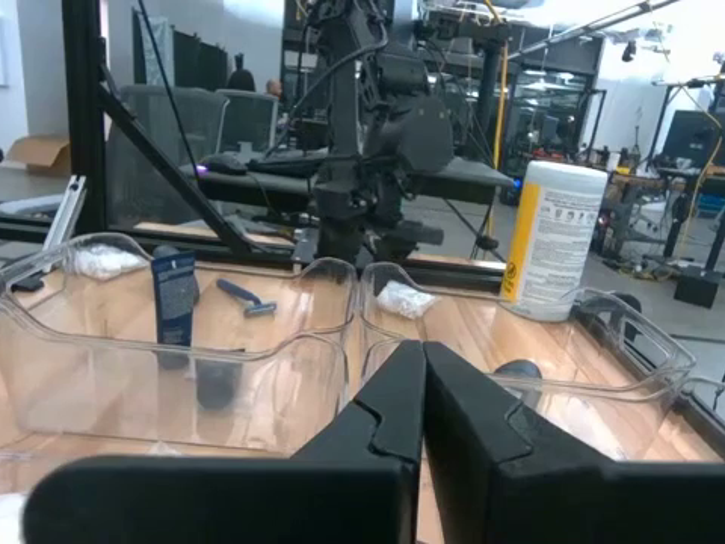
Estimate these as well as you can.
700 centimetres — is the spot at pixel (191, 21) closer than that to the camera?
Yep.

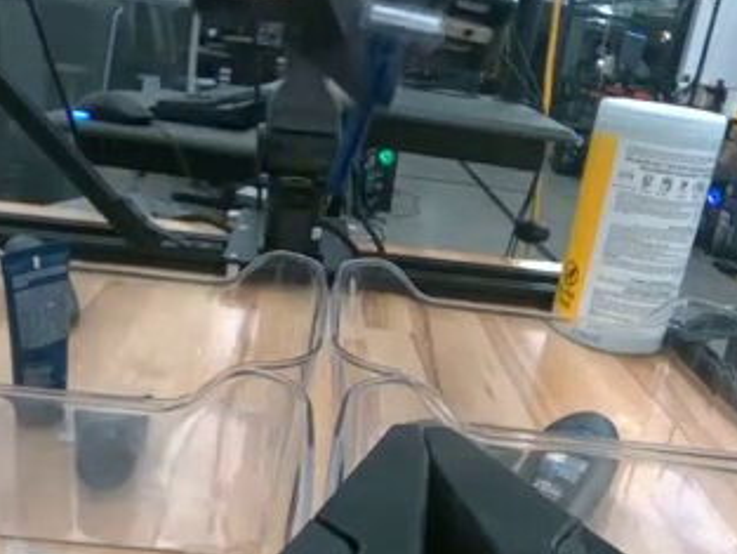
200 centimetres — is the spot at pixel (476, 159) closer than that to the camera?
Yep.

